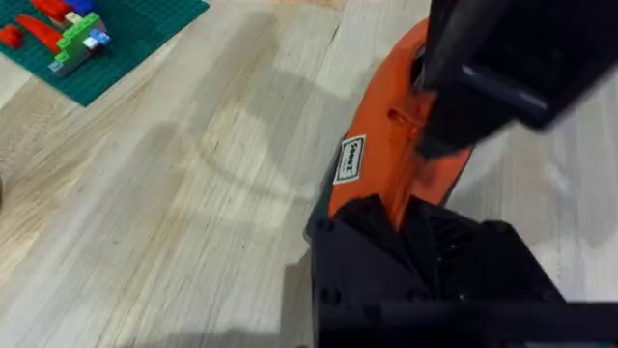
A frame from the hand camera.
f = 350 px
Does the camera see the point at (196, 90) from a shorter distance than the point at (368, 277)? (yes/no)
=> No.
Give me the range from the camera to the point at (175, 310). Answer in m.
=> The point at (175, 310) lies at roughly 0.229 meters from the camera.
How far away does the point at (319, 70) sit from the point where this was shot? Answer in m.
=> The camera is separated from the point at (319, 70) by 0.337 meters.
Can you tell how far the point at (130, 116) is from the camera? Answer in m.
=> The depth of the point at (130, 116) is 0.293 meters.
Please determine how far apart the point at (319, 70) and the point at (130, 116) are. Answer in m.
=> Measured point to point, the point at (319, 70) and the point at (130, 116) are 0.172 meters apart.
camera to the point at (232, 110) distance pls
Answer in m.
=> The distance from the camera to the point at (232, 110) is 0.306 meters.
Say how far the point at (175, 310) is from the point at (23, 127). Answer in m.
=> A straight line from the point at (175, 310) to the point at (23, 127) would be 0.194 meters long.
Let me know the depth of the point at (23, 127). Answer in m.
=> The estimated depth of the point at (23, 127) from the camera is 0.279 meters.
